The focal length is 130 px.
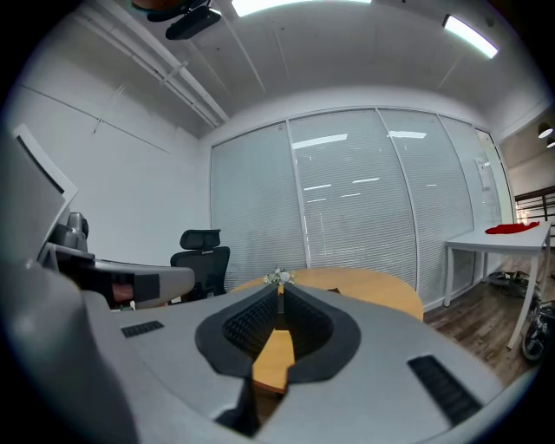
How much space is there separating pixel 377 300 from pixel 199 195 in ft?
6.141

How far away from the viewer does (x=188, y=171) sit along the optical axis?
54.39 inches

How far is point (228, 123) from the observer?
1.458m

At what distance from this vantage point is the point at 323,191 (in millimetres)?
1139

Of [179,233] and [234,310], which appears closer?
[234,310]

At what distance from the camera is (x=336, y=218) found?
1092mm

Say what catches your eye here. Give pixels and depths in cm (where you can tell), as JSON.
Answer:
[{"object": "table", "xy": [381, 291], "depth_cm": 46.1}, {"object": "white desk", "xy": [498, 239]}]

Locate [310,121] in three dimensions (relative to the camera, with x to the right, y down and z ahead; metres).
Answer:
(0.324, -1.090, 1.204)

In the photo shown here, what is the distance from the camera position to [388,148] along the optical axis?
38.92 inches

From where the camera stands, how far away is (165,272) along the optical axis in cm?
7.7

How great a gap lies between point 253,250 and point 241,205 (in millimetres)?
473

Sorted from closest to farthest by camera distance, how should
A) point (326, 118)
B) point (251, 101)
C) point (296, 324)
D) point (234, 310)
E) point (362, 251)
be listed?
point (234, 310) < point (296, 324) < point (362, 251) < point (326, 118) < point (251, 101)

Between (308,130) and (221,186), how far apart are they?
1136mm

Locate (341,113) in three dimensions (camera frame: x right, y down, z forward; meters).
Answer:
(0.671, -1.201, 1.122)

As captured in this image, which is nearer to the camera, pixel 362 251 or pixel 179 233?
pixel 362 251

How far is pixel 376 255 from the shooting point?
974 mm

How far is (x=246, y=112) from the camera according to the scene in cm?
140.1

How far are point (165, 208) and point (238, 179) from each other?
32.02 inches
